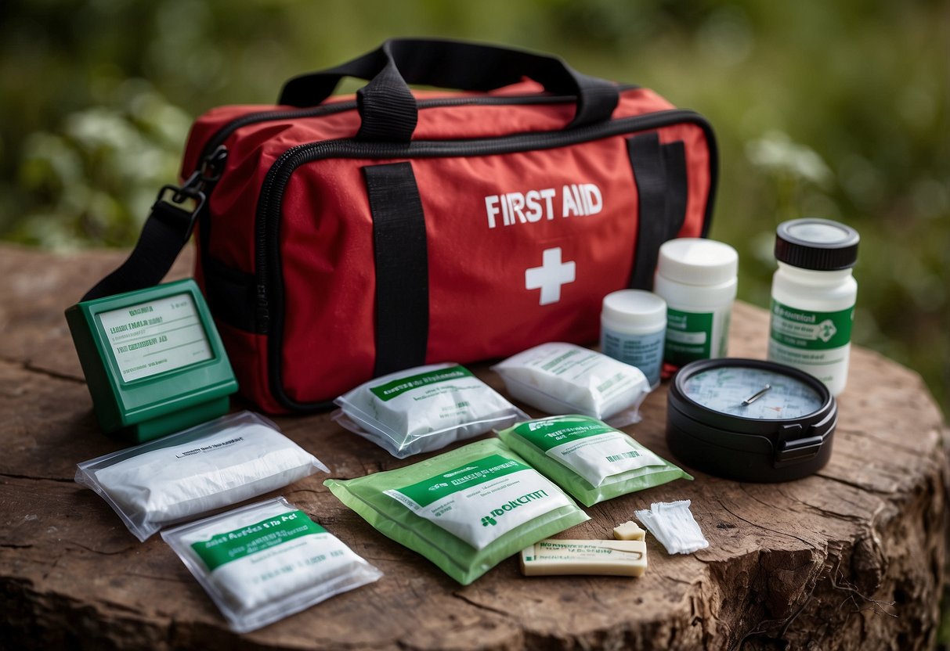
is the white bottle with green label at [814, 298] thinner than 0.6 inches across
A: Yes
B: No
Answer: B
Going by actual dimensions, which is the bigger object here, the red first aid bag or the compass dial?
A: the red first aid bag
B: the compass dial
Answer: A
To grasp the green plastic case, what opening width is needed?
A: 2.9 inches
B: 4.5 inches
C: 7.2 inches
Answer: A
Which is larger in absolute terms, the green foil packet at [463, 507] or the white bottle with green label at [814, 298]?
A: the white bottle with green label
B: the green foil packet
Answer: B
Depth reading at the red first aid bag?
A: 14.4 inches
B: 26.4 inches
Answer: B
